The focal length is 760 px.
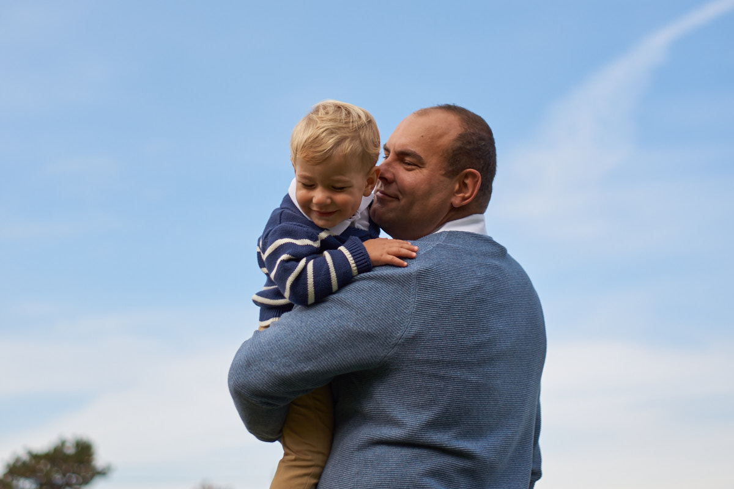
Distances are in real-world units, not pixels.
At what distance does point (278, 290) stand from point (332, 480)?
0.75m

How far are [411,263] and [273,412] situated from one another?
76 centimetres

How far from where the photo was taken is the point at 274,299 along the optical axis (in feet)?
9.77

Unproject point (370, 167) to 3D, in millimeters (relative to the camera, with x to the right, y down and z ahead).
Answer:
(14, -311, 3049)

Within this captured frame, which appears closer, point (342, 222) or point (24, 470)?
point (342, 222)

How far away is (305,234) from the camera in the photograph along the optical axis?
2.89 meters

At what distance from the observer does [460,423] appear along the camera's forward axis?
2693mm

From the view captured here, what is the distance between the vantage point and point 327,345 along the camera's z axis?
2.57m

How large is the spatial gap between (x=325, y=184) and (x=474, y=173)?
692 mm

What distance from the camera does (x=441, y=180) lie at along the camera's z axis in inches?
126

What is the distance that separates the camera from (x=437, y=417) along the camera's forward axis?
263cm

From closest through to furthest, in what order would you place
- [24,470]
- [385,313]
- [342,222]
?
1. [385,313]
2. [342,222]
3. [24,470]

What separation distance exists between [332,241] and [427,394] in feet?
2.33

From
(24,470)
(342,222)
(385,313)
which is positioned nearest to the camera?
(385,313)

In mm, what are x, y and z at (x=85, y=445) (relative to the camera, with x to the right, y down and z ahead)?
(-7849, 5616, 21109)

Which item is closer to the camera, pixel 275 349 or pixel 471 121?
pixel 275 349

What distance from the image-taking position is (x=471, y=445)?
8.86 ft

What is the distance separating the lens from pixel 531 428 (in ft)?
10.3

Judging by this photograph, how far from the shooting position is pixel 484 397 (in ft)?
9.05

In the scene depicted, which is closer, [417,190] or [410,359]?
[410,359]

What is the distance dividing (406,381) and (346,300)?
1.15ft

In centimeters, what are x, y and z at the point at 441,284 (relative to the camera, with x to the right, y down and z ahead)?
(26, 14, 269)

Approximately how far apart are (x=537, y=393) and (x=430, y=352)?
81 centimetres
